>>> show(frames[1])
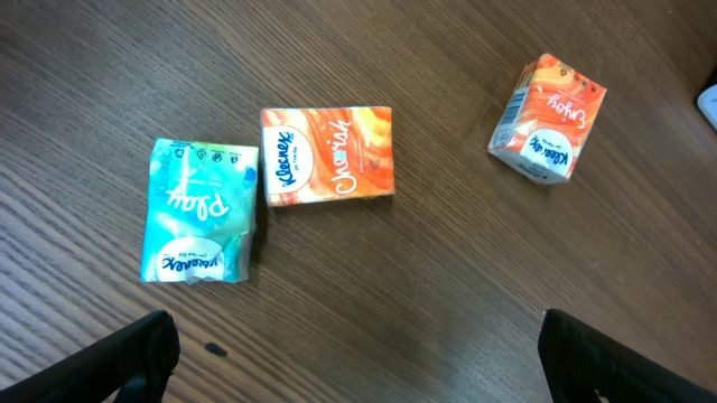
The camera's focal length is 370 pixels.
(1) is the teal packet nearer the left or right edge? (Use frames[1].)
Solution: left
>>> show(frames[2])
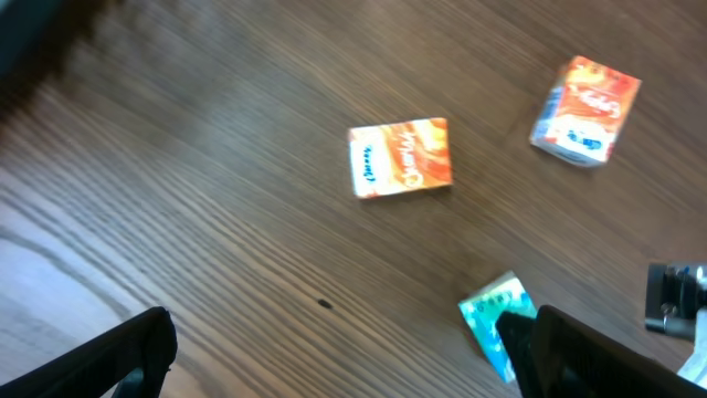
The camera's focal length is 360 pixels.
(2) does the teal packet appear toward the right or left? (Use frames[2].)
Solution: right
